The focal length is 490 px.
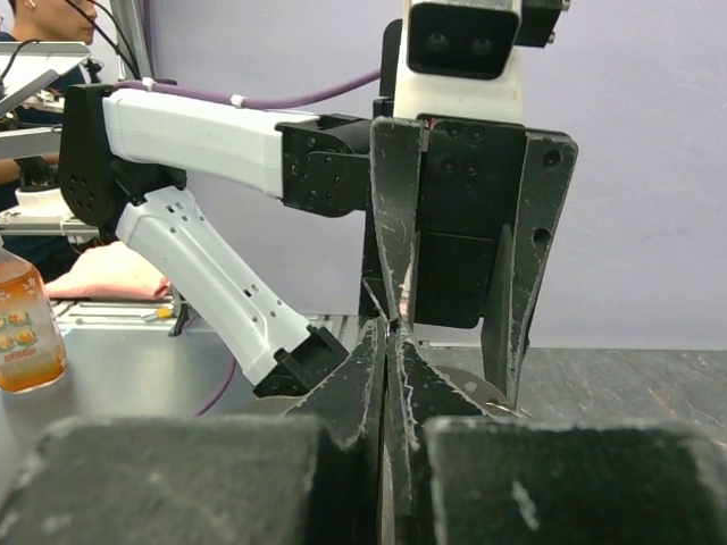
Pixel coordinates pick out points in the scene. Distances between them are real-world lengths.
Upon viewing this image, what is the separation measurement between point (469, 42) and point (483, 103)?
0.089 ft

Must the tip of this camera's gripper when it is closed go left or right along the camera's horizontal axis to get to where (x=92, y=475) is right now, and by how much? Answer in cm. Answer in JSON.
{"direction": "left", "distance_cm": 2.5}

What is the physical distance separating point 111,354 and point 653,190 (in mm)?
797

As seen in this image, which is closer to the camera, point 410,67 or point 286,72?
point 410,67

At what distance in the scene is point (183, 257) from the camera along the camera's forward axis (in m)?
0.44

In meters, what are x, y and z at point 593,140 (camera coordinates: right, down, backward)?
(0.309, -0.178, -0.640)

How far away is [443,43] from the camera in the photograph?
192 mm

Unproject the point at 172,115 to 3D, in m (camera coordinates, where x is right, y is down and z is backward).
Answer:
(-0.144, -0.119, -0.379)

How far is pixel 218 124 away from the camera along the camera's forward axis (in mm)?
361

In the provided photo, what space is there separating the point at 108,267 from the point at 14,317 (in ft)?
1.13

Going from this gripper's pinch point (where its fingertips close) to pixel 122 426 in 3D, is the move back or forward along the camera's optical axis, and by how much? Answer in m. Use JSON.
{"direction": "back", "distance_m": 0.115}

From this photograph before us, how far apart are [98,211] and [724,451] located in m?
0.67

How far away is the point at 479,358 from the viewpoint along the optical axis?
2.219ft

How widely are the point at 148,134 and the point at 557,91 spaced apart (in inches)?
19.39

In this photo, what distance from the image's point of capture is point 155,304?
0.84 metres

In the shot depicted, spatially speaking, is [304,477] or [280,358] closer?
[304,477]

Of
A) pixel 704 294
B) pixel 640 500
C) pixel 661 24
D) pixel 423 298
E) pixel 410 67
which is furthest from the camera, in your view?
pixel 704 294

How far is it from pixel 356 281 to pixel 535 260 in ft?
1.91

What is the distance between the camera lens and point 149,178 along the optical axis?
44.4cm

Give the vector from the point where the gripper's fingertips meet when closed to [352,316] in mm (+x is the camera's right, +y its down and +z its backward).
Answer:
(-23, 53, -642)

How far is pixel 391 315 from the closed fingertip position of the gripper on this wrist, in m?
0.04

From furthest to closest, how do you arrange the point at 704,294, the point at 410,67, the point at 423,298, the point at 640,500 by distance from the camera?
the point at 704,294 → the point at 423,298 → the point at 410,67 → the point at 640,500

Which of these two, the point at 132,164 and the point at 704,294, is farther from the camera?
the point at 704,294

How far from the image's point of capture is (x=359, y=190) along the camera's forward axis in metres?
0.31

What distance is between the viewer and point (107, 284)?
875 millimetres

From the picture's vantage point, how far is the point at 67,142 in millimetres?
423

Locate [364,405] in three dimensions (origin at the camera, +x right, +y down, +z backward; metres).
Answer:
(0.000, 0.022, -0.082)
